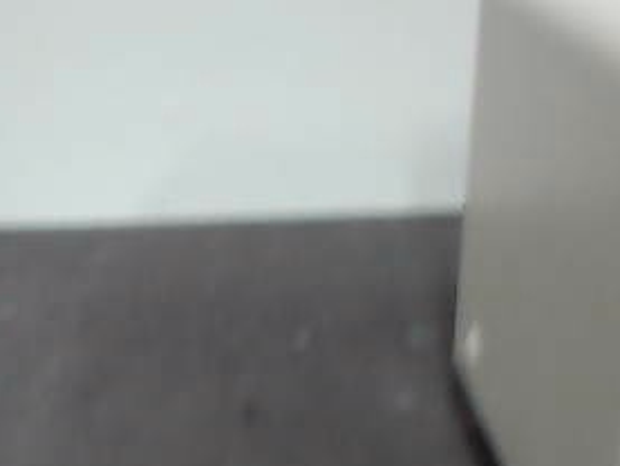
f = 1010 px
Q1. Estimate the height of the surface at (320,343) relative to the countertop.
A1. 0 millimetres

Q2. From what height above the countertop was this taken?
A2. 257 millimetres

